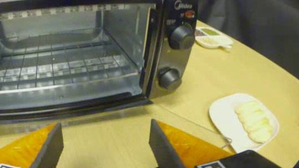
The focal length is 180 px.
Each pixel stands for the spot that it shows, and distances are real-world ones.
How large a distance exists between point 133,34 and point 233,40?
1.672 ft

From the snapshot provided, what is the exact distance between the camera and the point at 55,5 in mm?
136

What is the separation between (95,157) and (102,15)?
1.037ft

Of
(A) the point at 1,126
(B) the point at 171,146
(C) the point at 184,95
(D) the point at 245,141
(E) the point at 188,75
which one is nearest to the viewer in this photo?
(B) the point at 171,146

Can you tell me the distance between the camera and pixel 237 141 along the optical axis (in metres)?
0.261

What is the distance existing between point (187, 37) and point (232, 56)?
35.3 centimetres

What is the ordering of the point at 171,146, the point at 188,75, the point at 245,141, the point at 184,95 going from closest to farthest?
1. the point at 171,146
2. the point at 245,141
3. the point at 184,95
4. the point at 188,75

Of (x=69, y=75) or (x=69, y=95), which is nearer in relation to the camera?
(x=69, y=95)

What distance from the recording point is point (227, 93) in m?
0.371

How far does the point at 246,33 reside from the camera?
0.910 meters

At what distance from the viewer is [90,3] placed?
15.2 cm

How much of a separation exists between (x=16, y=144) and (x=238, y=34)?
1126 mm

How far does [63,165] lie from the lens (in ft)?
0.648

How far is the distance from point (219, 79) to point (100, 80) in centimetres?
27.1

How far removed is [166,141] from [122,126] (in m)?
0.163

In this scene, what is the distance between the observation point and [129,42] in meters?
0.273

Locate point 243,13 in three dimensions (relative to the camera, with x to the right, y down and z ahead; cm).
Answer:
(56.2, -41.6, 86.9)

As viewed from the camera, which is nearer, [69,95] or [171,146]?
[171,146]

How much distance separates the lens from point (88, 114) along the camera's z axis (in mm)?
251

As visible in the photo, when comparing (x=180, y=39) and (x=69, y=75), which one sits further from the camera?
(x=69, y=75)

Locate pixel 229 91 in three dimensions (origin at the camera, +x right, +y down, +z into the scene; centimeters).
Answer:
(17.7, 2.5, 37.5)

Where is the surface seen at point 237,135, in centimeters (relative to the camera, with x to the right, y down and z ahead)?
(15.3, 10.3, 27.4)

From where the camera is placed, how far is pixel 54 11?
0.139 metres
